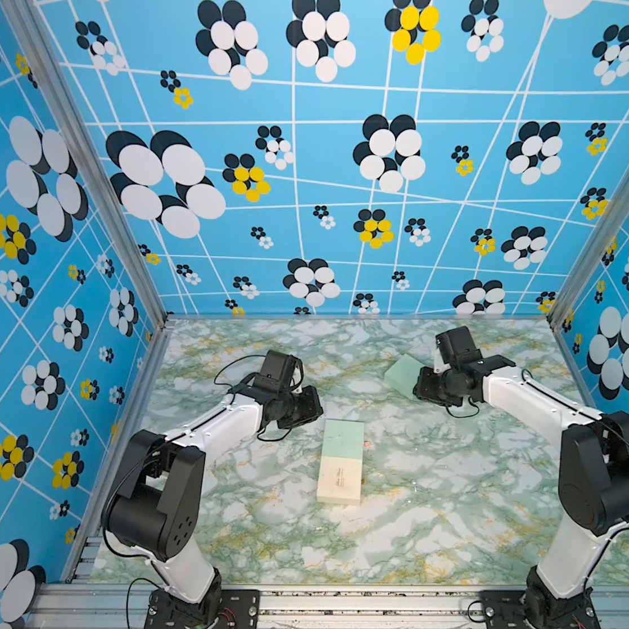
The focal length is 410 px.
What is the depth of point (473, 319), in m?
1.241
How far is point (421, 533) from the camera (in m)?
0.843
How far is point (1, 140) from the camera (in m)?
0.695
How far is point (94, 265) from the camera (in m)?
0.950
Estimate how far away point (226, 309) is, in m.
1.240
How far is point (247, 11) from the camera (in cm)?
72.6
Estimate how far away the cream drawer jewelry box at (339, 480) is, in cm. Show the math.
True size ≈ 10.0 cm
Opposite edges: (316, 478), (362, 483)
Apparent size = sqrt((362 - 316)^2 + (483 - 478)^2) = 46 px
Distance = focal length * true size / apparent size = 410 * 10.0 / 46 = 89.1 cm
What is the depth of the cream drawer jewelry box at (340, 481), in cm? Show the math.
True size ≈ 9.5 cm
Opposite edges: (337, 504), (342, 458)
Apparent size = sqrt((342 - 337)^2 + (504 - 458)^2) = 46 px
Distance = focal length * true size / apparent size = 410 * 9.5 / 46 = 84.7 cm
